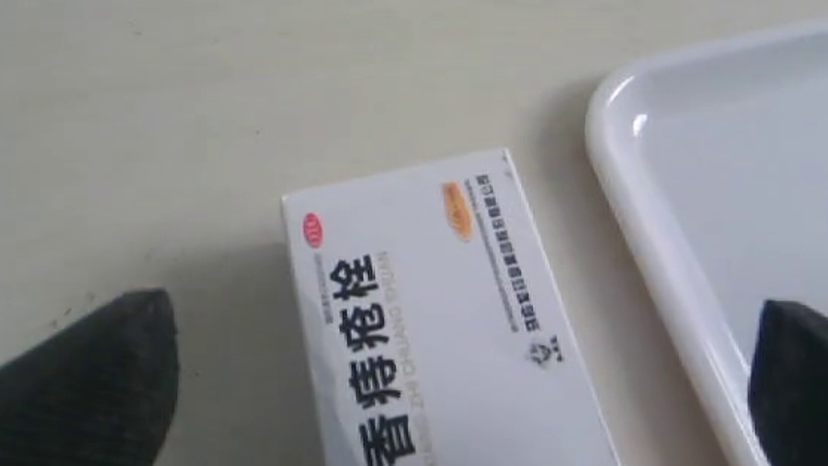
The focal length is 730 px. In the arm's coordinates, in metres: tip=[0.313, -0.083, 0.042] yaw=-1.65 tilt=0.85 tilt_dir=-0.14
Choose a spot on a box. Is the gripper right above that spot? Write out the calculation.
Box: pixel (440, 366)
Going straight down, the gripper lands at: (466, 380)
Offset right in the image: about -0.005 m
Offset up in the image: about 0.003 m
Image right, in the arm's axes = (cos(yaw), sin(yaw)) = (cos(-1.65), sin(-1.65)) = (-0.079, -0.997)
Image up, in the arm's axes = (-sin(yaw), cos(yaw)) = (0.997, -0.079)
Move = offset right * image right + offset up * image up = -0.005 * (-0.079, -0.997) + 0.003 * (0.997, -0.079) = (0.003, 0.005) m
Goal = tip + move = (0.313, -0.083) + (0.003, 0.005) = (0.316, -0.078) m
Distance to move = sqrt(0.003^2 + 0.005^2) = 0.006 m
Lined up (within 0.02 m)? 0.006 < 0.02, so yes
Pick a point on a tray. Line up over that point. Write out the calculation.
Tray: pixel (647, 171)
Going straight down, the gripper lands at: (466, 380)
Offset right in the image: about 0.058 m
Offset up in the image: about 0.072 m
Image right, in the arm's axes = (cos(yaw), sin(yaw)) = (cos(-1.65), sin(-1.65)) = (-0.079, -0.997)
Image up, in the arm's axes = (-sin(yaw), cos(yaw)) = (0.997, -0.079)
Move = offset right * image right + offset up * image up = 0.058 * (-0.079, -0.997) + 0.072 * (0.997, -0.079) = (0.067, -0.064) m
Goal = tip + move = (0.313, -0.083) + (0.067, -0.064) = (0.380, -0.147) m
Distance to move = sqrt(0.067^2 + (-0.064)^2) = 0.093 m
Lined up already (within 0.02 m)? 0.093 >= 0.02, so no
